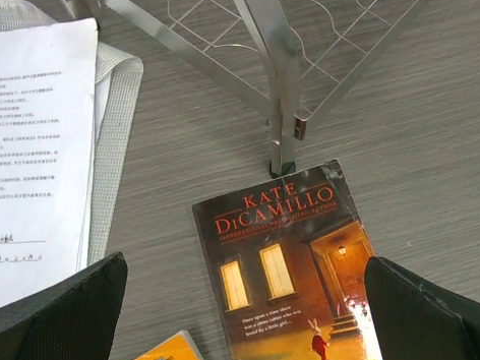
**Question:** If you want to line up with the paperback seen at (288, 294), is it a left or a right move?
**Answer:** The paperback seen at (288, 294)? right.

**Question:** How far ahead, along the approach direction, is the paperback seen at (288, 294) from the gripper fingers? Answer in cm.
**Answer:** Still 6.6 cm.

